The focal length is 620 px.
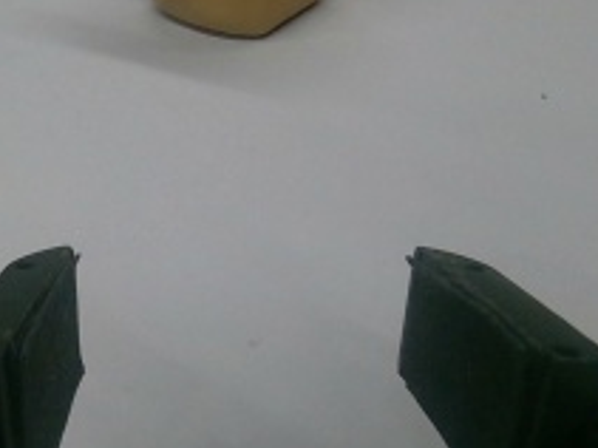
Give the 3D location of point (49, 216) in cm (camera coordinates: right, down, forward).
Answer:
(-8.0, -0.3, 18.9)

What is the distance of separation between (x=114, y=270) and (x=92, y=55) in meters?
0.13

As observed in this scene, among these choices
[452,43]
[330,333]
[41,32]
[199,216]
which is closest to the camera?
[330,333]

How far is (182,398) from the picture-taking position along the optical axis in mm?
142

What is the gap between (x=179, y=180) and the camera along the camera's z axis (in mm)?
201

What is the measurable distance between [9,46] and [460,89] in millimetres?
196

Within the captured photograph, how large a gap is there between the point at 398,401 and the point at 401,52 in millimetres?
154

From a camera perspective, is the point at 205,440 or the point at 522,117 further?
the point at 522,117

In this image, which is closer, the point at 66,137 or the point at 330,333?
the point at 330,333

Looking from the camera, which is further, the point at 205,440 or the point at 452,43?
the point at 452,43

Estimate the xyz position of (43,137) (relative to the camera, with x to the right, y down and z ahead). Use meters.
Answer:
(-0.095, -0.033, 0.219)

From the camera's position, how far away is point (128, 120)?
0.23 m

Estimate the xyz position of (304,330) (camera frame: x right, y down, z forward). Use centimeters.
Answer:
(0.1, 2.7, 15.7)

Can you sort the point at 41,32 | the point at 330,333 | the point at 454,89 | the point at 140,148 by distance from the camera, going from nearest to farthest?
the point at 330,333
the point at 140,148
the point at 454,89
the point at 41,32

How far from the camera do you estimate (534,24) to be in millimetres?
266

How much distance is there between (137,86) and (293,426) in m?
0.16

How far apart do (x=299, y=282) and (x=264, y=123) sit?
0.07 metres

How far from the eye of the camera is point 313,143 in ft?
0.70

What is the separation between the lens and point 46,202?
193 mm

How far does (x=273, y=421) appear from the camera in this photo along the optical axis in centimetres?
13.8

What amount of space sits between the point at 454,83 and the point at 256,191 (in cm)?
8.8

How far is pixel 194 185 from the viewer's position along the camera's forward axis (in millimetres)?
198

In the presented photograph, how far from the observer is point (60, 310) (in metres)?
0.09
